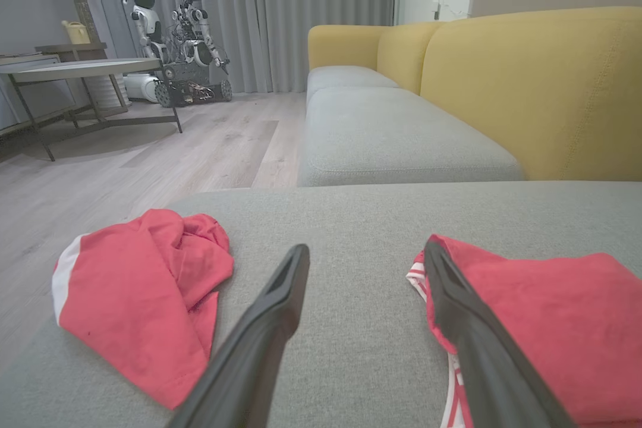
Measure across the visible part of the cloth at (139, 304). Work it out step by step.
Actual size ~ 16.6 cm
Edge pixels: (101, 355), (206, 215)
Size in the image = sqrt((206 - 101)**2 + (355 - 215)**2) = 175 px
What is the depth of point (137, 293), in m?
0.231
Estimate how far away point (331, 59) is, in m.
2.614
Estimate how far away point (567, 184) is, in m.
0.513
